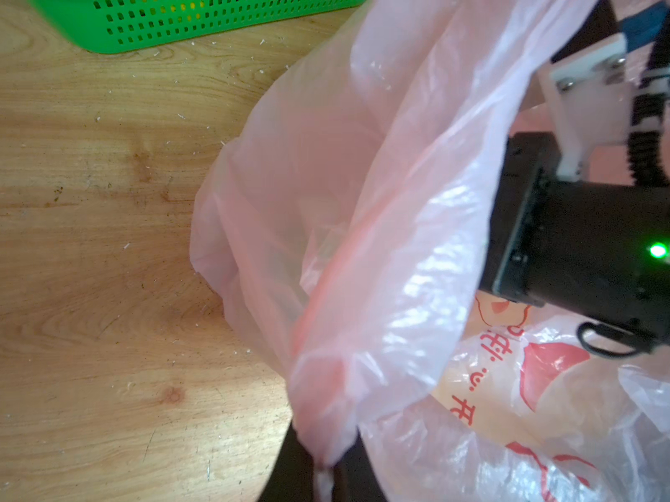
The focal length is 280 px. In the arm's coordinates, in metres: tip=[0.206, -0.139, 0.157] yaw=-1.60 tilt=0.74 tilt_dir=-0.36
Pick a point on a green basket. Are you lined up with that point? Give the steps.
Green basket: pixel (112, 26)
Where the gripper would land if lowered straight down: (266, 350)
Gap right in the image ~ -0.125 m
Gap up in the image ~ 0.220 m
Image right, in the arm's axes = (cos(yaw), sin(yaw)) = (cos(-1.60), sin(-1.60)) = (-0.029, -1.000)
Image up, in the arm's axes = (-sin(yaw), cos(yaw)) = (1.000, -0.029)
Move = gap right * image right + gap up * image up = -0.125 * (-0.029, -1.000) + 0.220 * (1.000, -0.029) = (0.224, 0.119) m
Goal = tip + move = (0.206, -0.139) + (0.224, 0.119) = (0.430, -0.020) m
Length of the move = sqrt(0.224**2 + 0.119**2) = 0.254 m
Lined up (within 0.02 m)? 0.254 >= 0.02, so no
